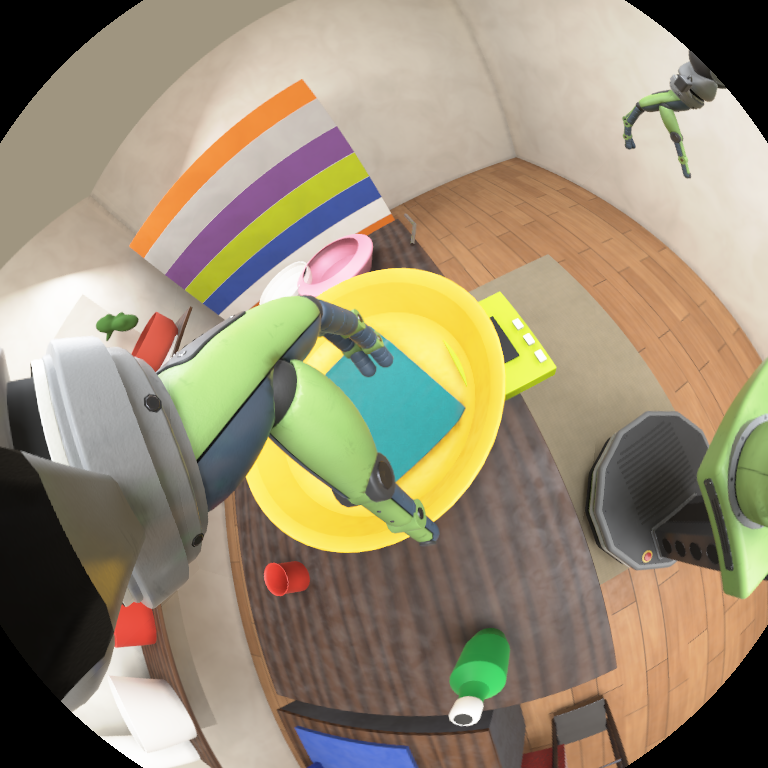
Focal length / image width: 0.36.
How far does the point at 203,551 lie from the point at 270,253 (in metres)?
2.46

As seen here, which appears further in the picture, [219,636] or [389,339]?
[219,636]

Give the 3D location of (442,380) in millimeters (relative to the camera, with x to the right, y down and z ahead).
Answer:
(139, -8, 640)

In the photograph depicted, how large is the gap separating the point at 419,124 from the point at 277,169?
60.54 inches

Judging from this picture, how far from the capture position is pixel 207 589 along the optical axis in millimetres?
1274

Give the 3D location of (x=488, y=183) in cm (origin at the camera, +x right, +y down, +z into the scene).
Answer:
(106.4, -204.2, 211.5)

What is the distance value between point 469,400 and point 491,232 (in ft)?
6.10

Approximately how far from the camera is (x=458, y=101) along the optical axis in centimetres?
159.6

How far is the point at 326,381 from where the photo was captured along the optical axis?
3.44 inches

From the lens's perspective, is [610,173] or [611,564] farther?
[610,173]

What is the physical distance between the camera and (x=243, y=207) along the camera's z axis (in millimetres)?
1608

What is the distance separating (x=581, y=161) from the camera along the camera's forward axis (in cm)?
134.7

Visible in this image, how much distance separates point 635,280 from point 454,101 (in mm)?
2376

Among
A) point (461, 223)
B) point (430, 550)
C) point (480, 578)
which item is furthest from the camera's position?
point (461, 223)

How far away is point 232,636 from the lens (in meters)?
1.16

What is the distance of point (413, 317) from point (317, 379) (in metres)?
0.66

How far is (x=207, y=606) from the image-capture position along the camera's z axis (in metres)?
1.18

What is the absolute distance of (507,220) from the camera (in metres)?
1.78

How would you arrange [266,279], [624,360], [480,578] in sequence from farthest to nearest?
[266,279] → [624,360] → [480,578]

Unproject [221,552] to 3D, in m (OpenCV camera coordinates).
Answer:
(-1.266, 1.312, 1.579)

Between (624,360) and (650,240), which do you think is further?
(650,240)

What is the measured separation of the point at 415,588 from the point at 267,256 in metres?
2.44

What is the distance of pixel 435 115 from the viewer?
5.679ft
